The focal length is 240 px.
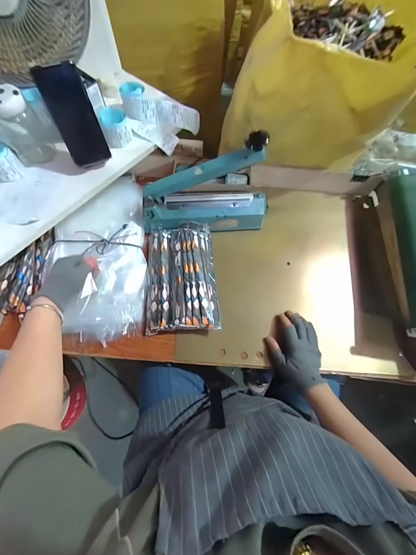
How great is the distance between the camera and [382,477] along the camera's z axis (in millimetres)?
231

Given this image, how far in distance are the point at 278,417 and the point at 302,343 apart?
22.7 cm

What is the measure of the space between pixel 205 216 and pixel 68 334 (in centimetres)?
40.3

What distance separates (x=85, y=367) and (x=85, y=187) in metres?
0.74

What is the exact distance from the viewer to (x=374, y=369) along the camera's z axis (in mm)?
886

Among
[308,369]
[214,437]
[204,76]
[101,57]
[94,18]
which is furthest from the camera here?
[204,76]

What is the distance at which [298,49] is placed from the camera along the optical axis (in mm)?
390

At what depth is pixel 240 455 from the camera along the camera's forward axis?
0.818 ft

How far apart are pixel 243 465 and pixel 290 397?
1.147 feet

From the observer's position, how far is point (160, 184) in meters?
0.53

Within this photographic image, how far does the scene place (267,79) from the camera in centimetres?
45.9

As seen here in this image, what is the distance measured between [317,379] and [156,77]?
1205 millimetres

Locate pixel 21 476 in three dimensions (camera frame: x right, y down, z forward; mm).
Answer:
(-167, 178, 213)

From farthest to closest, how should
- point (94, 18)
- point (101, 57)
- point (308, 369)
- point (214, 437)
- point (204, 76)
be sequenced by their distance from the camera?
1. point (204, 76)
2. point (101, 57)
3. point (94, 18)
4. point (308, 369)
5. point (214, 437)

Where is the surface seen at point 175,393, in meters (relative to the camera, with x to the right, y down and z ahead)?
(-0.069, 0.246, 0.506)

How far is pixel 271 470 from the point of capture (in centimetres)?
21.8

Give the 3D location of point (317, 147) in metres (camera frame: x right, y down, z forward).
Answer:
(0.254, -0.303, 0.554)

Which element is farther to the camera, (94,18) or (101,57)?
(101,57)

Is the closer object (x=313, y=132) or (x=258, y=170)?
(x=313, y=132)

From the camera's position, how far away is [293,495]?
7.83 inches

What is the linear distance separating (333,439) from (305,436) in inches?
1.42

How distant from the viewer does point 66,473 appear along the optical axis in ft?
0.79

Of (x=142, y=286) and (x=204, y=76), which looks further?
(x=204, y=76)
